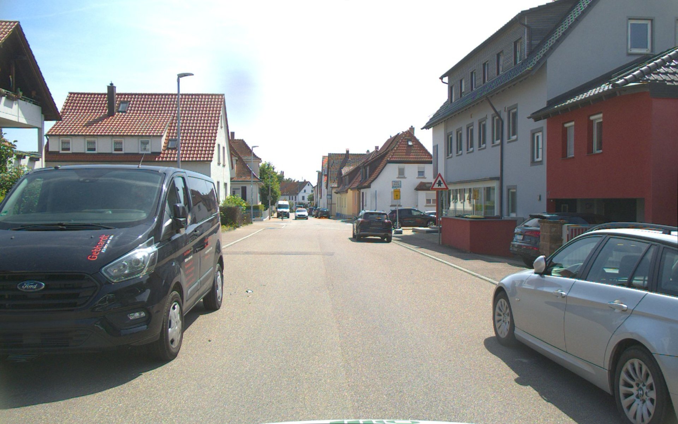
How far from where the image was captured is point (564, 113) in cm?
1961

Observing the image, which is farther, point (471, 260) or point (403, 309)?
point (471, 260)

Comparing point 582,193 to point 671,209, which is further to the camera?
point 582,193

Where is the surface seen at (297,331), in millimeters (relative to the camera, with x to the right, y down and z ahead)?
(-593, 1474, 7156)

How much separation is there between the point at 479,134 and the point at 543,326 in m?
24.0

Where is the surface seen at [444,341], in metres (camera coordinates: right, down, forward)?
(1.20, 1.51, 6.81)

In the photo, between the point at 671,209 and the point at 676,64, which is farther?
the point at 676,64

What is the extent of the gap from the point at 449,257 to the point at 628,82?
7.42 meters

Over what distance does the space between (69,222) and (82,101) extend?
42.2 meters

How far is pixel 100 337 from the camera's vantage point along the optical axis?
190 inches

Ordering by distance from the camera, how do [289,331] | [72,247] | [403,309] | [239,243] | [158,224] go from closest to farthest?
[72,247], [158,224], [289,331], [403,309], [239,243]

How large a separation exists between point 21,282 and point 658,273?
527 cm

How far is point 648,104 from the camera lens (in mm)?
15169

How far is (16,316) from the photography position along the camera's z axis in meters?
4.74

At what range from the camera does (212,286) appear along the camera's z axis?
26.6 ft

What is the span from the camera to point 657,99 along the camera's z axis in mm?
15004

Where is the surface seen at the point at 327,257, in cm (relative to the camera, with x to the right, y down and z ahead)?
(-55, 152, 1873)

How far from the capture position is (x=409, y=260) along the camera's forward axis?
18.3 meters

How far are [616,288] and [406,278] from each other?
8.72m

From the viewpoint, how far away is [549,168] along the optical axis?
827 inches

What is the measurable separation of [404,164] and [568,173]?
40.5 meters

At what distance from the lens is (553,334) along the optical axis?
537cm

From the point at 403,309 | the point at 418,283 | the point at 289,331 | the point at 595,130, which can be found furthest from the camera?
the point at 595,130
